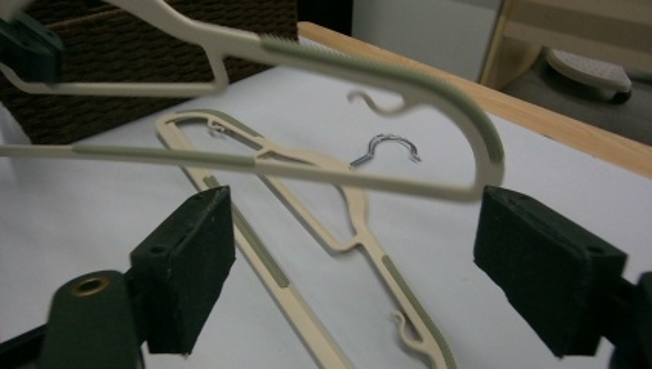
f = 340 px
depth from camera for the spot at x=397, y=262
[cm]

26.2 cm

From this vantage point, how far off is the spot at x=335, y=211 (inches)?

11.9 in

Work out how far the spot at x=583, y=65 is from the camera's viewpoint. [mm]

1530 mm

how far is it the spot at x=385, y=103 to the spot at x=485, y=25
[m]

1.191 m

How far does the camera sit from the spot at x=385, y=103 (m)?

0.429 m

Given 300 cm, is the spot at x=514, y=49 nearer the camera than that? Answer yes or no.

Yes

